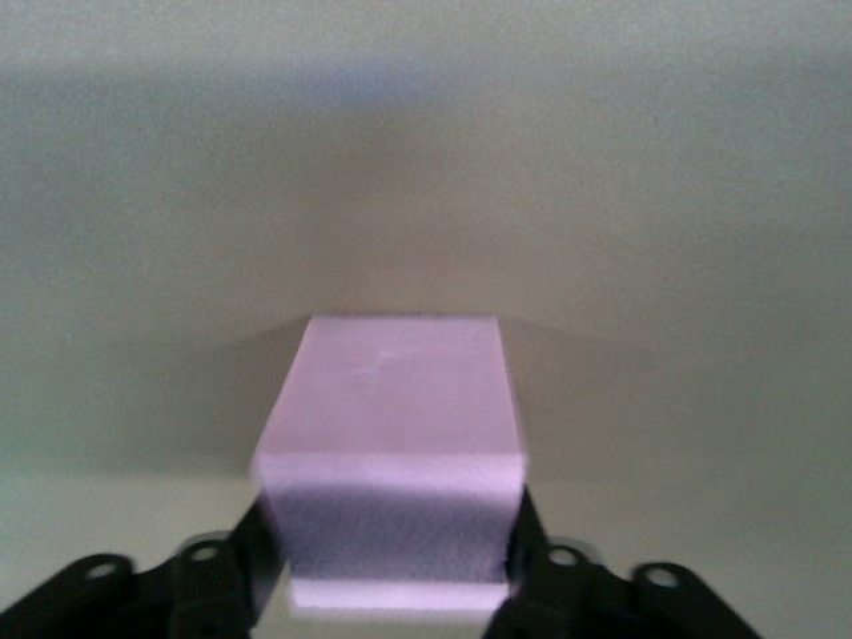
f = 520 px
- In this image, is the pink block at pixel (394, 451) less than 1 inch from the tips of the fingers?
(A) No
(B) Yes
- A
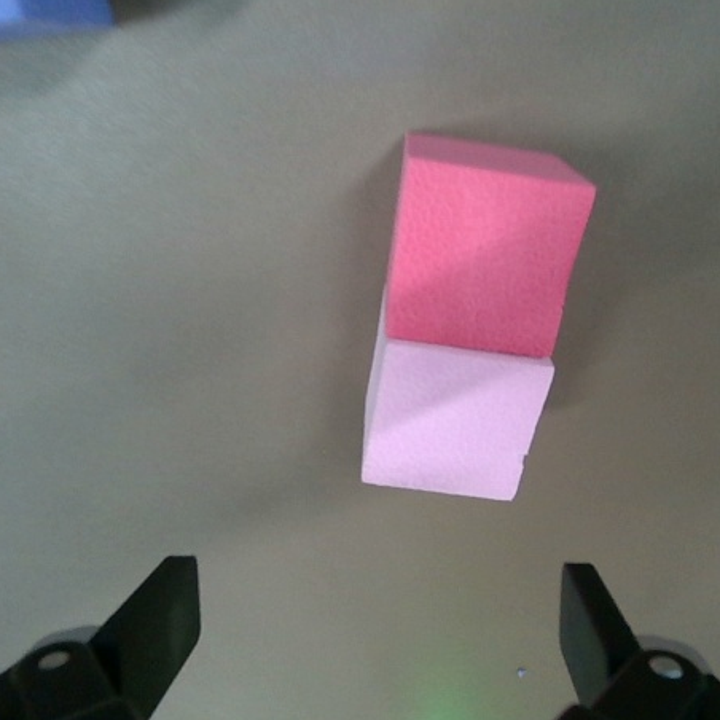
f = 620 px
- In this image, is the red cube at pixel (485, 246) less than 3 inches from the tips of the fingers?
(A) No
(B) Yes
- A
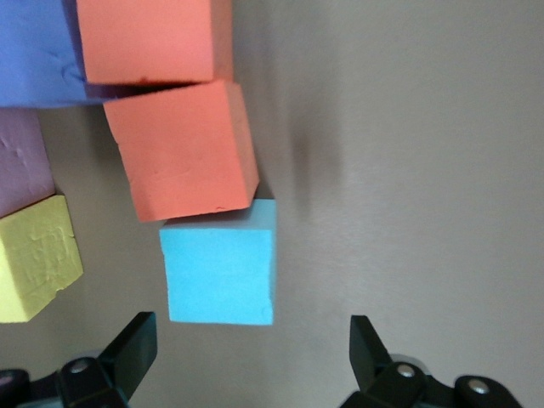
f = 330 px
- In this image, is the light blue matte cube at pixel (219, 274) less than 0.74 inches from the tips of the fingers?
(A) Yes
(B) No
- B
